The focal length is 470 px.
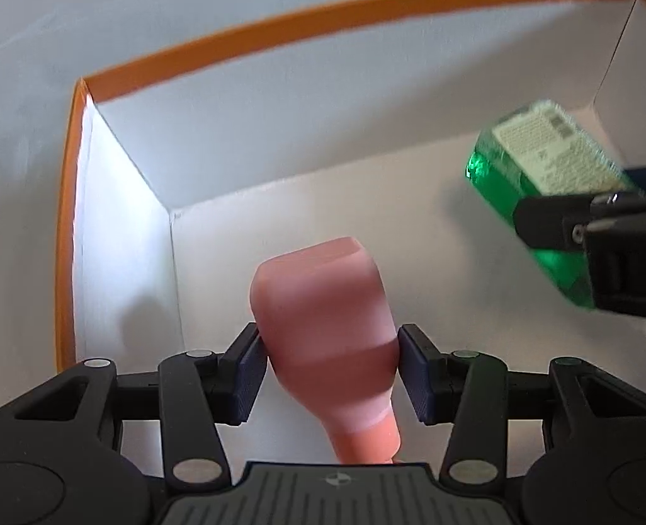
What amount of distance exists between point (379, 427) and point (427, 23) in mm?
165

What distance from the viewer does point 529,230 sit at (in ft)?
0.473

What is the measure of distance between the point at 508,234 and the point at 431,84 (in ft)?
0.293

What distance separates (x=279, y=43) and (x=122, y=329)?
0.128 m

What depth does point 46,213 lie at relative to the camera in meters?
0.273

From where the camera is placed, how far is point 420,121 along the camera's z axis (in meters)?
0.246

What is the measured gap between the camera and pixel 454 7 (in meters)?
0.179

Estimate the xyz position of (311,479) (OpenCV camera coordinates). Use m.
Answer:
(-0.002, 0.031, 0.063)

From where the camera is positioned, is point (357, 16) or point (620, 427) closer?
point (620, 427)

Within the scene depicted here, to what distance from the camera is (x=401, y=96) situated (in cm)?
22.5

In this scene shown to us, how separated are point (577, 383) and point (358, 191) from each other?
18.8 cm

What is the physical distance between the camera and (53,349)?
0.233 meters

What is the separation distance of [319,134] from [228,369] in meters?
0.158

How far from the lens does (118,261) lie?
0.170m

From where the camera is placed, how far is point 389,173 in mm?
260

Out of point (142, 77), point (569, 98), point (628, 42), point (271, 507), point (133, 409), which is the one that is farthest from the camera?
point (569, 98)

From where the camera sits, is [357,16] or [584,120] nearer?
[357,16]

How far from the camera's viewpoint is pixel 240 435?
8.31 inches

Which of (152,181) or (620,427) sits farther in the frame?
(152,181)

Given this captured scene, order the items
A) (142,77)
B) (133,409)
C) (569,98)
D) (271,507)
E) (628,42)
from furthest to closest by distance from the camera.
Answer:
1. (569,98)
2. (628,42)
3. (142,77)
4. (133,409)
5. (271,507)

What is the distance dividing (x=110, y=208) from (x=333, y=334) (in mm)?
105

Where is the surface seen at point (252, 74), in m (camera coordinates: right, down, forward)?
(-0.031, -0.080, 0.189)

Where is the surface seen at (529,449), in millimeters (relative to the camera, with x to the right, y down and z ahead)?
(91, 85, 184)
